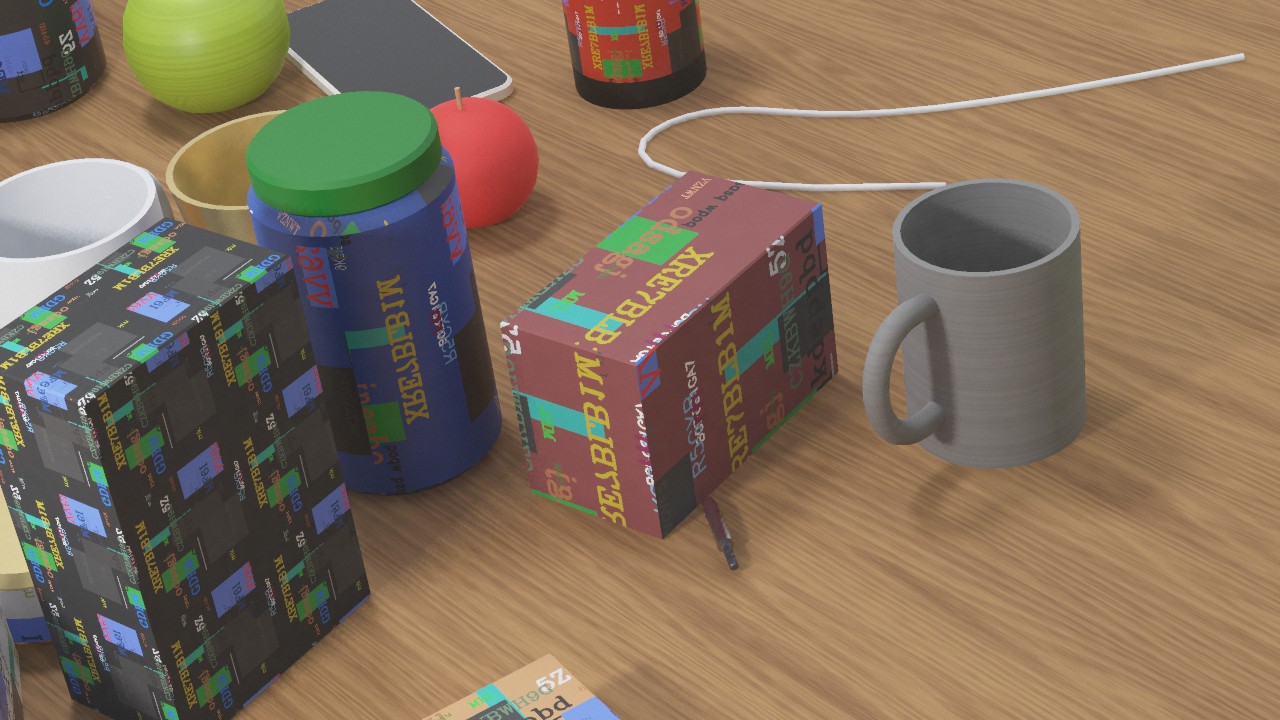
Between the plug at (720, 530) and the box at (672, 351), how far is it, in mm? Answer: approx. 72 mm
Say the depth of the jar at (381, 284). Give it in mm. Answer: approx. 954 mm
which of the plug at (720, 530) and the spot at (184, 177) does the camera see from farther away Answer: the spot at (184, 177)
How far back from the lens is the box at (672, 351), in mm? Answer: approx. 941 mm
Estimate the real-world distance between the spot at (880, 111) and the jar at (381, 284). Give it in mm. Answer: approx. 349 mm
Please report the distance between the lens and the spot at (969, 716). Give it in mm. Answer: approx. 868 mm
How long would a straight line from the spot at (187, 522) to the spot at (813, 195) be, in mm? Answer: approx. 400 mm
